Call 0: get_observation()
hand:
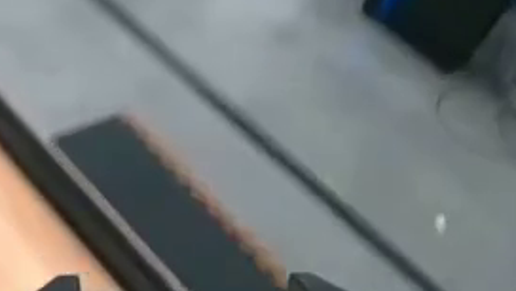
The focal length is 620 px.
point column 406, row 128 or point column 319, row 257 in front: Point column 319, row 257.
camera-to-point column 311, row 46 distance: 2.47 metres.
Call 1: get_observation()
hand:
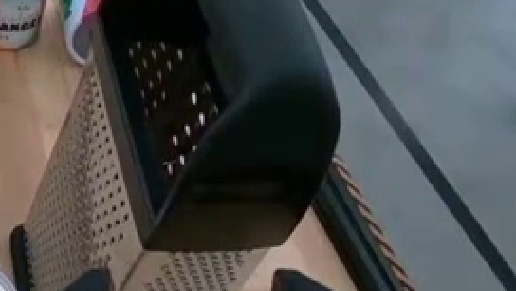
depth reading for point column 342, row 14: 2.37 metres.
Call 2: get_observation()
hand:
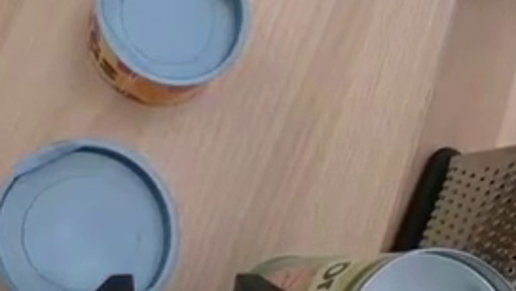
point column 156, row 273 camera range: 0.21 metres.
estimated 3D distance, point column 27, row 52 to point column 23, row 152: 0.04 metres.
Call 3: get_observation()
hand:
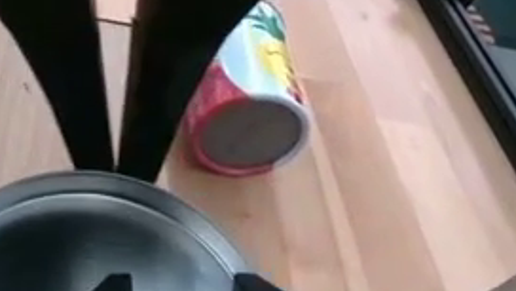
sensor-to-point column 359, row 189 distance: 0.39 metres.
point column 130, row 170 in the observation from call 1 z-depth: 0.21 metres.
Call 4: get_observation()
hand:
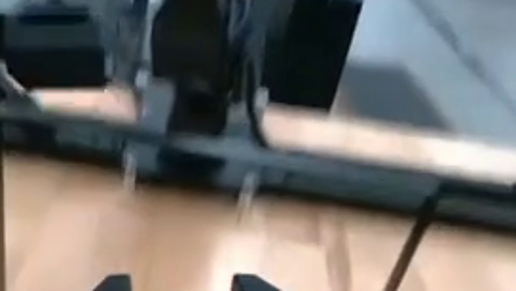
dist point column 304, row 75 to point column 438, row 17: 2.16 metres.
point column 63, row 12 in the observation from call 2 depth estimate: 0.27 metres.
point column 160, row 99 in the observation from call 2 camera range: 0.27 metres.
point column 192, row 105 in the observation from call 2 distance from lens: 0.28 metres.
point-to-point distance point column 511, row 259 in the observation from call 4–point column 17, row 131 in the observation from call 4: 0.46 metres.
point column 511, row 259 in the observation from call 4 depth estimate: 0.59 metres.
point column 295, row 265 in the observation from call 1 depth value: 0.45 metres.
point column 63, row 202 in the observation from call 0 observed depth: 0.39 metres.
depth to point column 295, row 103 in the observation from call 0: 2.16 metres.
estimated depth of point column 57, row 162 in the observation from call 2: 0.20 metres.
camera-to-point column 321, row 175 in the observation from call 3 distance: 0.38 metres.
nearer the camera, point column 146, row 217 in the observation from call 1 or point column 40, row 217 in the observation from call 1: Point column 146, row 217 in the observation from call 1.
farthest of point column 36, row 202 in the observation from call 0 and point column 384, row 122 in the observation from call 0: Point column 384, row 122 in the observation from call 0.
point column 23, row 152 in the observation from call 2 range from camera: 0.25 metres.
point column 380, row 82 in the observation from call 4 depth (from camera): 3.27 metres.
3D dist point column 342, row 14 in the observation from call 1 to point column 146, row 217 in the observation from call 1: 2.25 metres.
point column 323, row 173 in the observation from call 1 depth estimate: 0.20 metres.
